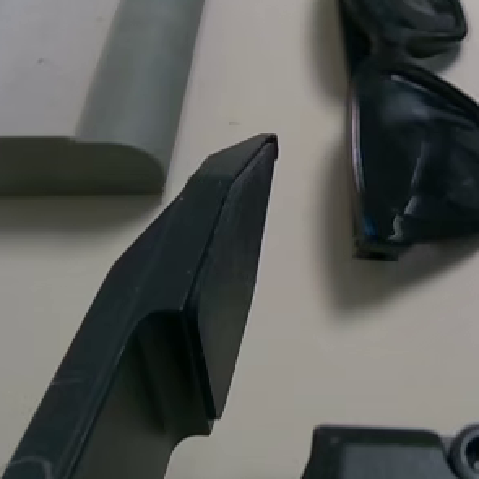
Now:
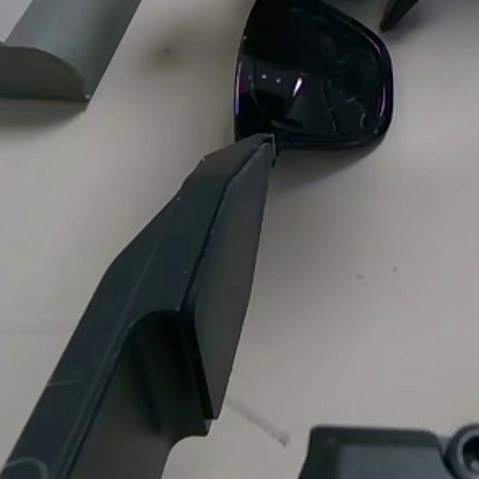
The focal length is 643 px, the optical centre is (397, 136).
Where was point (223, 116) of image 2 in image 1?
[322, 198]
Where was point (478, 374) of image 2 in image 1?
out of view
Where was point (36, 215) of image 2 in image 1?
hidden
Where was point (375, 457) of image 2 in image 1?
on the gripper
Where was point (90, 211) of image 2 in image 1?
hidden
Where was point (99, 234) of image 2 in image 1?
hidden
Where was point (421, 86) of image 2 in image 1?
out of view
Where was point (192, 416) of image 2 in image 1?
on the gripper
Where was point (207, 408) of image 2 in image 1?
on the gripper
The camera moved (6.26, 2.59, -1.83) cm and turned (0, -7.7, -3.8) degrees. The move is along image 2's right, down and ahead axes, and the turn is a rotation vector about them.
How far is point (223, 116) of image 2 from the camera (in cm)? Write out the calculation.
Same point in image 1: (322, 198)
Lens distortion: small
Corrected for the turn = (322, 198) rotated by (0, 7.7, 3.8) degrees = (405, 195)
Disparity in x = 405 − 223 = 182 px
Pixels from centre = 405 − 397 = 8 px
Depth = (focal length × move right − pixels from centre × move ahead) / disparity = (643 × 6.26 − 8 × (-1.83)) / 182 = (4025.18 − (-14.64)) / 182 = 4039.82 / 182 = 22.2 cm
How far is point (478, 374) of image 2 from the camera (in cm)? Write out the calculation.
Same point in image 1: out of view, so can't triangulate
Estimated depth ≈ 16.4 cm
